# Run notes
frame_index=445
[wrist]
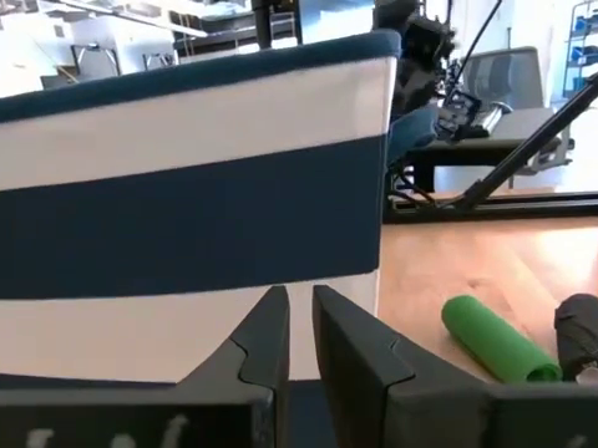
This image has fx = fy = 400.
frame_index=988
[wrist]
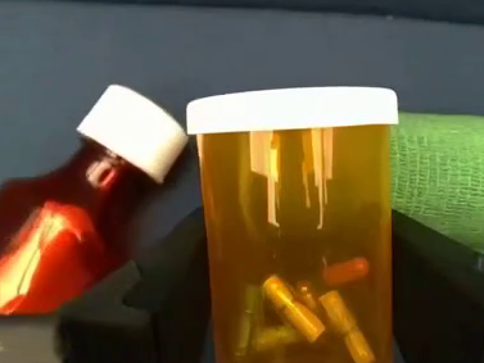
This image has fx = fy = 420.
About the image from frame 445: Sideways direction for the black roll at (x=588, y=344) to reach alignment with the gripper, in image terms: left.
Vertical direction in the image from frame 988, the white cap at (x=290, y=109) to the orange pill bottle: down.
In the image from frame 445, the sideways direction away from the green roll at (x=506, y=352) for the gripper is left.
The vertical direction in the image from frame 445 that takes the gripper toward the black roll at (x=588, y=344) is down.
